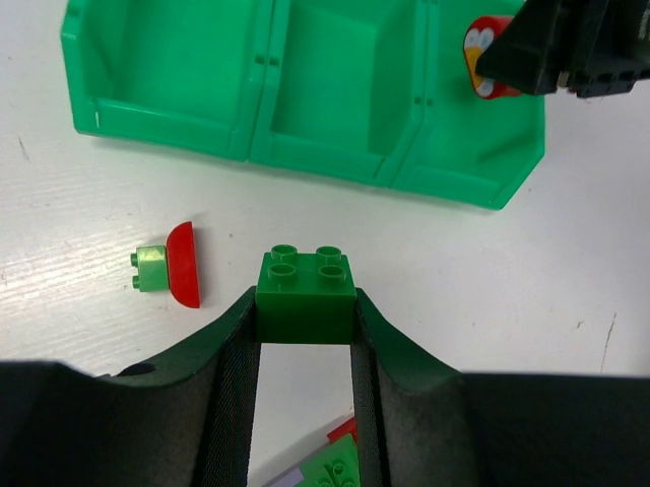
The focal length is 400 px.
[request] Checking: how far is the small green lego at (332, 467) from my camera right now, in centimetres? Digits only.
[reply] 29.3
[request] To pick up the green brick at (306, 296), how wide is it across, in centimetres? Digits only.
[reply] 3.2
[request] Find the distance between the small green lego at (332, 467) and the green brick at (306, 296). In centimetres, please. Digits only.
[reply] 22.4
